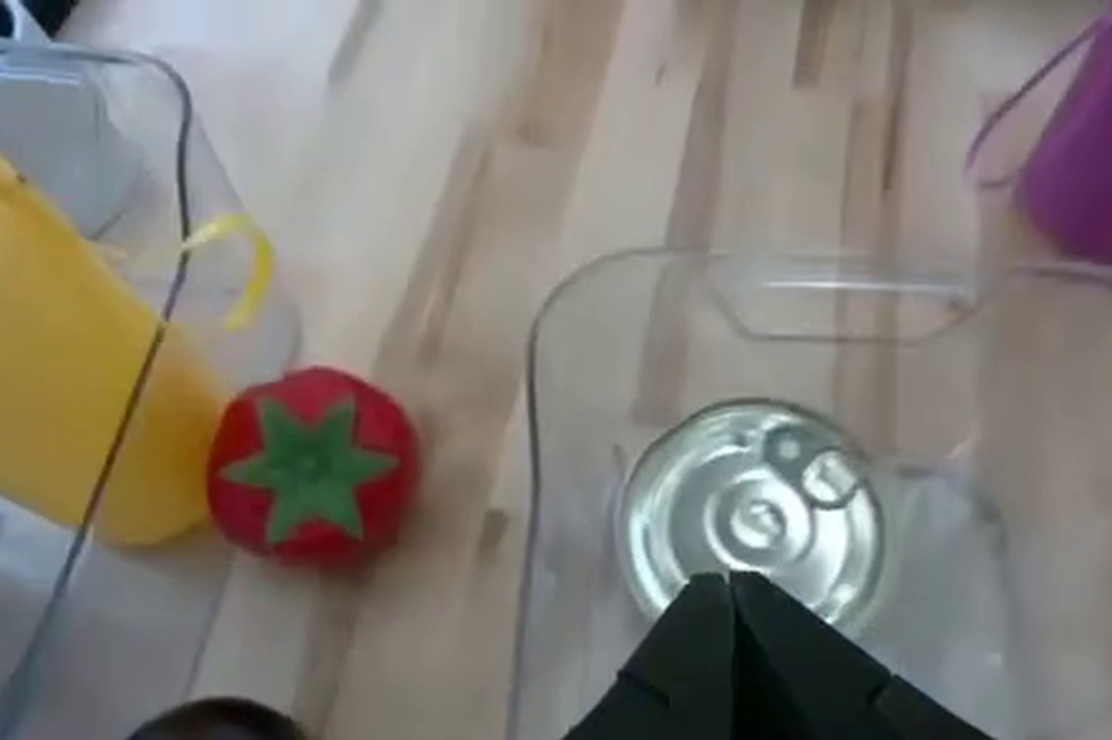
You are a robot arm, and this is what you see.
Question: What width must the gripper clear to close on the red tomato?
A. 60 millimeters
B. 31 millimeters
Answer: A

Question: How far back from the lens is the red tomato?
A. 141 millimeters
B. 245 millimeters
Answer: B

